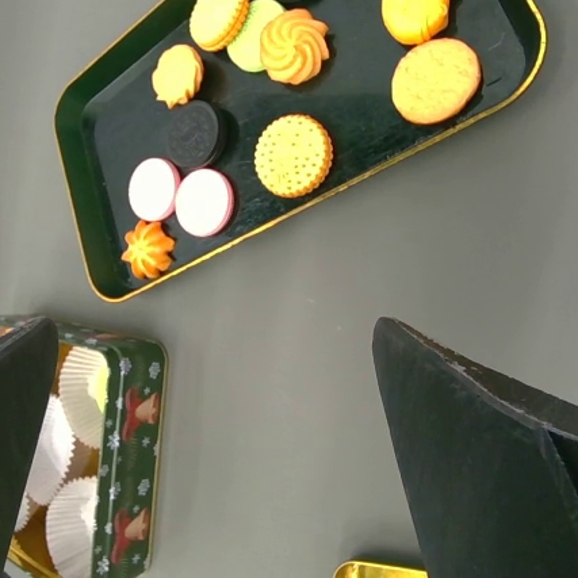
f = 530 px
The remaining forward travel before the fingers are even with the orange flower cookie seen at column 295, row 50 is 20 cm.
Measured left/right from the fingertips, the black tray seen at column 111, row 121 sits 9 cm left.
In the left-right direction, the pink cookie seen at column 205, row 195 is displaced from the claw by 1 cm left.
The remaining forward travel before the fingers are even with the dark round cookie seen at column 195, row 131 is 21 cm.
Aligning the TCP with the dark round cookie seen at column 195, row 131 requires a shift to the left.
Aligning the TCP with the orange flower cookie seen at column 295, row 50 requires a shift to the right.
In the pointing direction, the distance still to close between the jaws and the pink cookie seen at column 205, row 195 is 17 cm.
